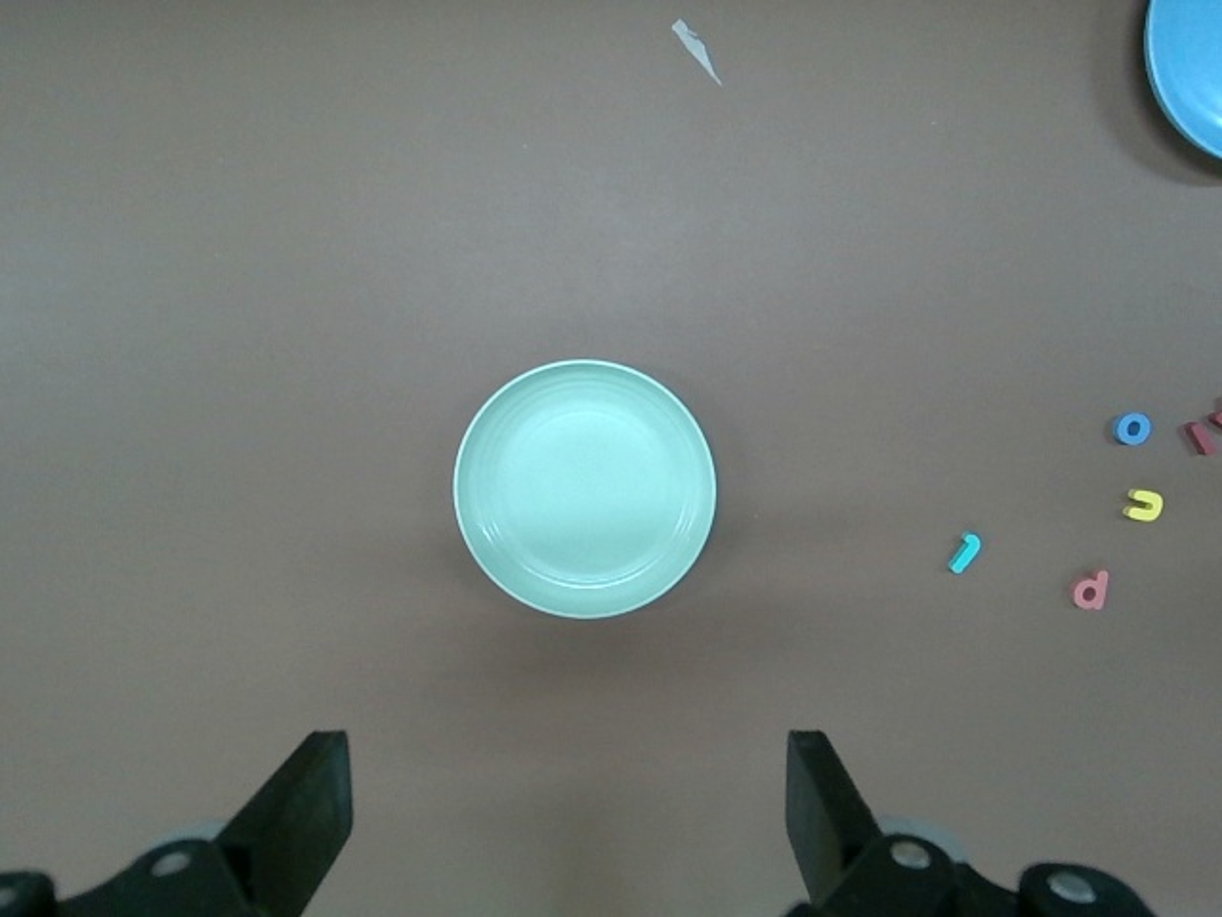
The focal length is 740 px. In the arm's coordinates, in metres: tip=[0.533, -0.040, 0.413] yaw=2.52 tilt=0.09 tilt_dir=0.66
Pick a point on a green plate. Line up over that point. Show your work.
Green plate: at (583, 469)
Where the gripper would land: (616, 455)
Error right in the image ~ -0.026 m
Error up in the image ~ -0.010 m
Image right, in the arm's axes = (cos(yaw), sin(yaw)) = (cos(2.52), sin(2.52)) = (-0.813, 0.582)
Image up, in the arm's axes = (-sin(yaw), cos(yaw)) = (-0.582, -0.813)
Move = error right * image right + error up * image up = -0.026 * (-0.813, 0.582) + (-0.010) * (-0.582, -0.813) = (0.027, -0.007) m
Target = tip + move = (0.533, -0.040) + (0.027, -0.007) = (0.560, -0.047) m
Length of the move = sqrt(0.027**2 + (-0.007)**2) = 0.028 m
Already lined up (within 0.02 m)? 0.028 >= 0.02, so no
